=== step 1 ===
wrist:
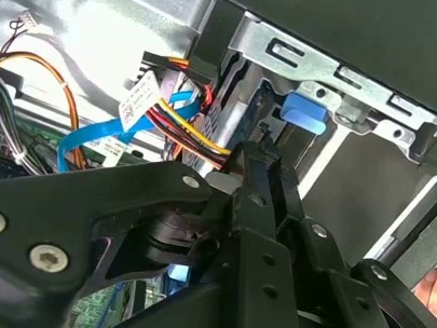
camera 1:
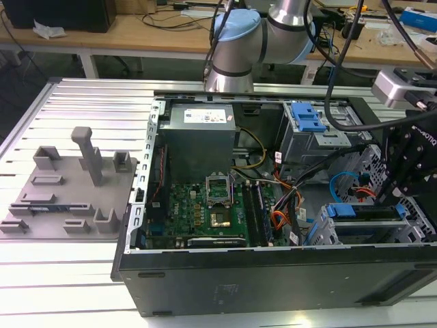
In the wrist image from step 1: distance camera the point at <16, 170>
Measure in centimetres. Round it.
Roughly 31 cm.
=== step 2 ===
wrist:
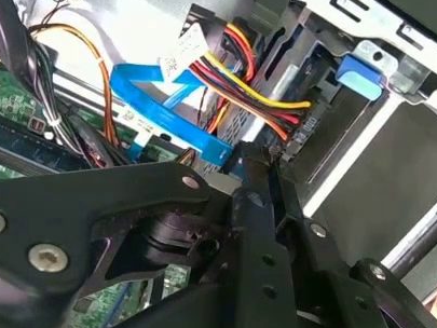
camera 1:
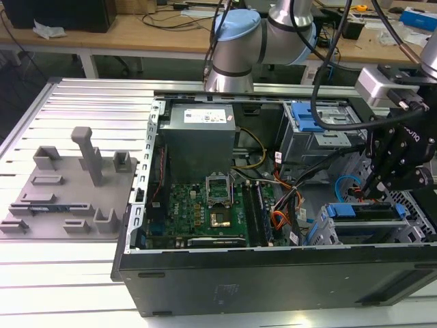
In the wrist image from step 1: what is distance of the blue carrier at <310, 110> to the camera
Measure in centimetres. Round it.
The depth is 15 cm.
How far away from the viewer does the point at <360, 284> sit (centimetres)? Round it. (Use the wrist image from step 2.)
Depth: 10 cm.
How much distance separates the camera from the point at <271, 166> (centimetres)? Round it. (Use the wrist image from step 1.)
Somewhere near 16 cm.
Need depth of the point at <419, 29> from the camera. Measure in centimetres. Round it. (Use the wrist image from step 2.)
That's 14 cm.
